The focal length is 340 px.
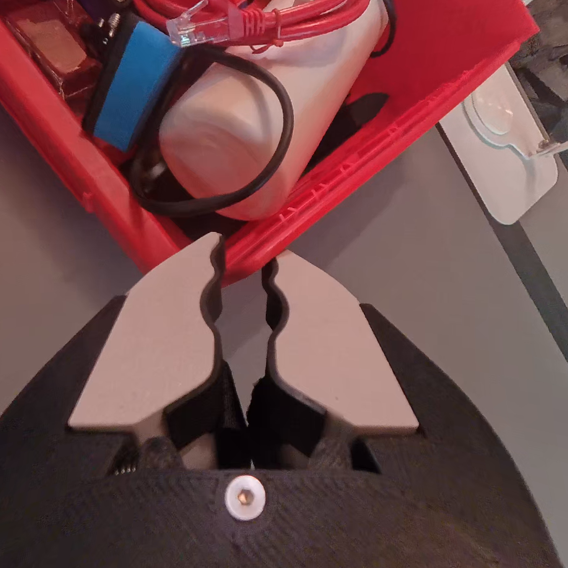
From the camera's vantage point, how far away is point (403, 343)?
8.7 cm

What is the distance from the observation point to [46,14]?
14.9 cm

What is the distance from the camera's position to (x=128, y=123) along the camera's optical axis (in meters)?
0.134

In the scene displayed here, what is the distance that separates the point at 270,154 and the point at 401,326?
0.631 feet

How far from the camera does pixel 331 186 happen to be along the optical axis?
5.89 inches

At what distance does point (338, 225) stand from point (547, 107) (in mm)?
2007

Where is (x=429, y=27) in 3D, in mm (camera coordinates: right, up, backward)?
(103, 185, -244)

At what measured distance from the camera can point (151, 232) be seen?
14.3 centimetres

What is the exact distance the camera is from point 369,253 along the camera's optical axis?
0.909 ft

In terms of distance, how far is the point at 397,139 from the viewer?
0.165 metres

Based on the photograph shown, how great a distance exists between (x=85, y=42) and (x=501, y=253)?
38.6 cm

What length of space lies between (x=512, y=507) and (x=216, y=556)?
0.046 m

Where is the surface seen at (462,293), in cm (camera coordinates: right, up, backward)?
(15.6, -0.6, -32.3)

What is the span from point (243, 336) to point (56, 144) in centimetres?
14.3

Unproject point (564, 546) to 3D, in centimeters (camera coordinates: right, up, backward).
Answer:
(23.6, -22.2, -33.3)

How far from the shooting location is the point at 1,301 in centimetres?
15.3

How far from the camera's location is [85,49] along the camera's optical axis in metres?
0.155
